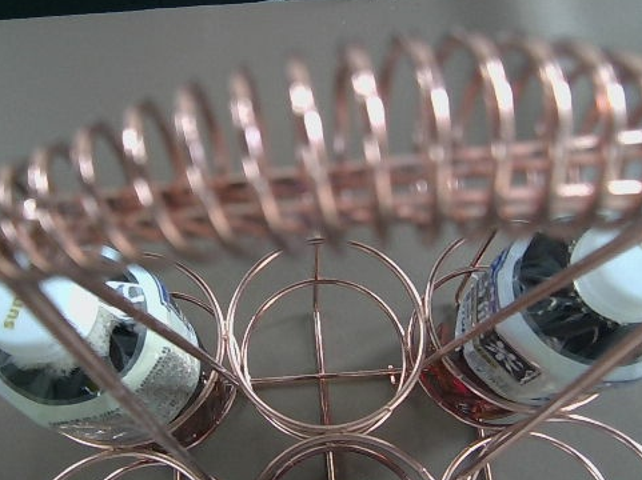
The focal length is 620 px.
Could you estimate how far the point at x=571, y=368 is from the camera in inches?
8.0 inches
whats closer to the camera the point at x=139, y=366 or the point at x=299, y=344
the point at x=139, y=366
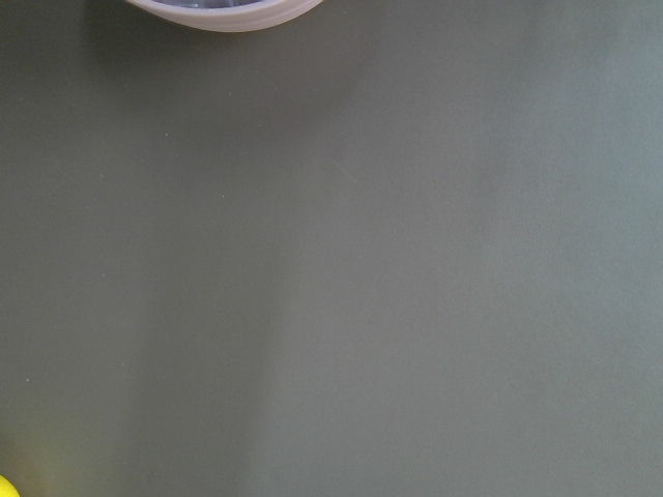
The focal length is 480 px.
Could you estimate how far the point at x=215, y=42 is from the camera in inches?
12.6 inches
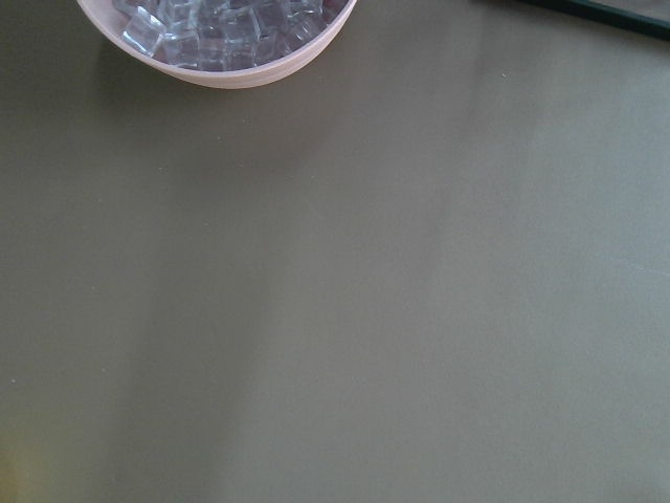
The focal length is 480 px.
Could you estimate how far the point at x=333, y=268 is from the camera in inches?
15.0 inches
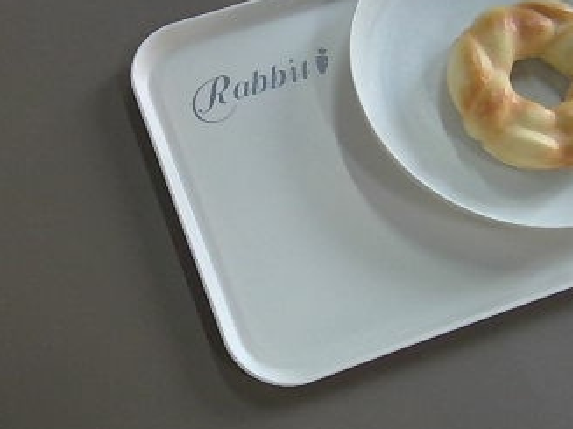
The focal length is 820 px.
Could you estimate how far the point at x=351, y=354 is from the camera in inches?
16.7 inches
